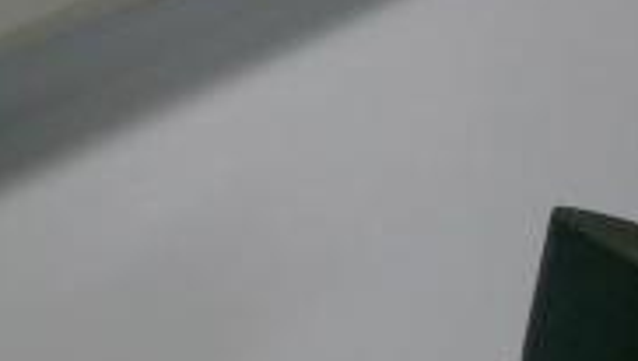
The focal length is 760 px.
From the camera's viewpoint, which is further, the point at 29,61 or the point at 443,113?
the point at 443,113

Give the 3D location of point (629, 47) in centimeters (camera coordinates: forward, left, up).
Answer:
(34.1, -12.1, 5.2)

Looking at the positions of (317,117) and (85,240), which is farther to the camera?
(317,117)

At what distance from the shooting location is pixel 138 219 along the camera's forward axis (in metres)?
0.23

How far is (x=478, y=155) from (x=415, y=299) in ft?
0.22

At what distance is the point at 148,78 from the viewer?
26.7 cm

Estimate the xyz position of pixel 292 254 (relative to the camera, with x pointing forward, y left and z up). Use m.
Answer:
(0.244, 0.009, -0.024)

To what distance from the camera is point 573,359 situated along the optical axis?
0.331 feet

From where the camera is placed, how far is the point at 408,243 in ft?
0.85

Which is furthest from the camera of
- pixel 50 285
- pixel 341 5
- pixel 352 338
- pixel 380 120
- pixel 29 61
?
pixel 341 5

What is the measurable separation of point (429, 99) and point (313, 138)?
0.05 metres

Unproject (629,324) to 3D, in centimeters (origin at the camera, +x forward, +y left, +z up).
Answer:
(9.2, -3.4, -1.6)

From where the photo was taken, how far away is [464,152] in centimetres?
28.7

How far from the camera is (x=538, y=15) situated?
0.34 metres

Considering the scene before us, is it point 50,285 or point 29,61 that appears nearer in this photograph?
point 50,285

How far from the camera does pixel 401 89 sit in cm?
29.6

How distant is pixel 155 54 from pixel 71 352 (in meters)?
0.12

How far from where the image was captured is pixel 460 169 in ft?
0.93

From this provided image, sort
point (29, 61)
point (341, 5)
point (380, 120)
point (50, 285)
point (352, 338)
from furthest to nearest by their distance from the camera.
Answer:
point (341, 5) → point (380, 120) → point (29, 61) → point (352, 338) → point (50, 285)

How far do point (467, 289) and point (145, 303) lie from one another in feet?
0.34

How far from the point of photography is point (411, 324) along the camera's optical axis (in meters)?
0.24

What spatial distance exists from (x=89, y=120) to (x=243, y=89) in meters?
0.06

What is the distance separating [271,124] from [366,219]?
0.154 feet
